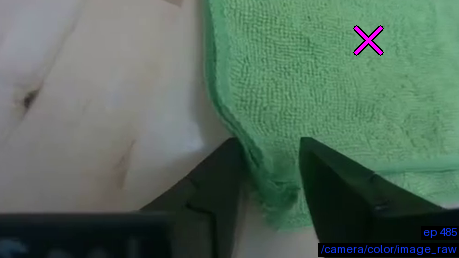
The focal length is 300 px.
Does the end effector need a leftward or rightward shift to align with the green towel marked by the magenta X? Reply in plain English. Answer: right
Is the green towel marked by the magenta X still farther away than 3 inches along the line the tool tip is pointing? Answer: no
